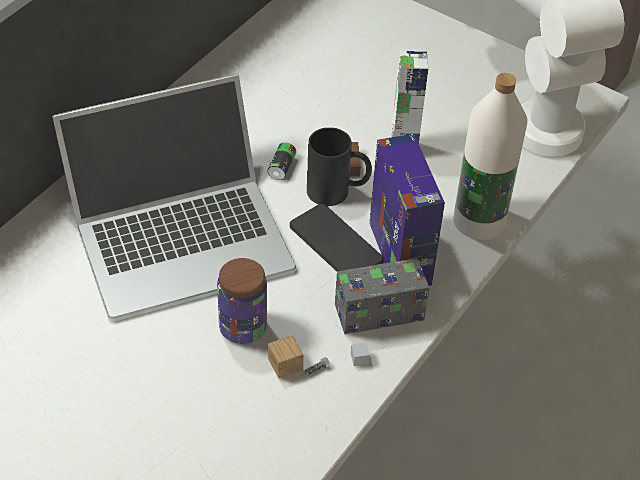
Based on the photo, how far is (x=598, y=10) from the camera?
78.72 inches

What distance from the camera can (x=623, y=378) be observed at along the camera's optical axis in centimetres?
290.4

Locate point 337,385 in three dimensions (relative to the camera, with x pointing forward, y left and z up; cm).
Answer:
(188.0, -2.6, -21.7)

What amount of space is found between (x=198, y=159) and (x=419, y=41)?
1.855ft

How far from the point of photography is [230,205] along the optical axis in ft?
6.881

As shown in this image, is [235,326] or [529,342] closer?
[235,326]

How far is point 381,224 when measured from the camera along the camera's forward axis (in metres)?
2.018

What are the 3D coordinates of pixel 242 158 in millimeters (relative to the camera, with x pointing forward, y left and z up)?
(2113, 130, 136)

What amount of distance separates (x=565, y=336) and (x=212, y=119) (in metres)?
1.255

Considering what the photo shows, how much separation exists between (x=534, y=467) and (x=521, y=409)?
0.150 meters

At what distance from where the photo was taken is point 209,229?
2.059m

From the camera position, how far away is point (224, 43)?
2390 millimetres

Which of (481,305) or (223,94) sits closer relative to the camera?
(223,94)

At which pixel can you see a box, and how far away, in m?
(381, 296), 1.892 m

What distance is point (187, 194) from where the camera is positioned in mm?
2103

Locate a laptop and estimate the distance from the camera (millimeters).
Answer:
(167, 195), 2091 millimeters

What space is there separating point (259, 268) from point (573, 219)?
155.7 cm

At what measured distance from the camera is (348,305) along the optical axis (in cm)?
188.9

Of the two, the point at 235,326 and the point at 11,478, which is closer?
the point at 11,478
